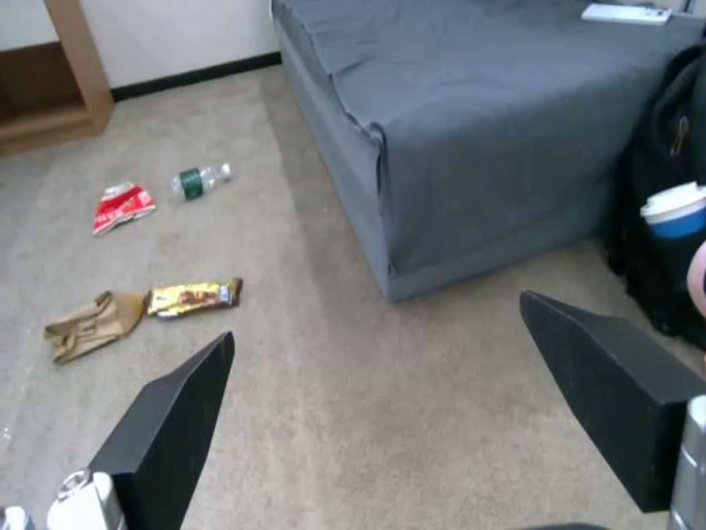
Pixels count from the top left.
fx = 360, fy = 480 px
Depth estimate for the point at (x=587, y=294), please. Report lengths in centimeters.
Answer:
71.8
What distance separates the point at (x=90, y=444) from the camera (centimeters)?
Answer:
60.6
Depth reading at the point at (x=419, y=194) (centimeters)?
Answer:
57.8
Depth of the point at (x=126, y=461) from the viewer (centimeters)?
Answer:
7.4
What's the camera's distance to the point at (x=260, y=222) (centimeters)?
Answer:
98.4
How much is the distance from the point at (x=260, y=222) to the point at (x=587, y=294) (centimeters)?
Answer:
78.0
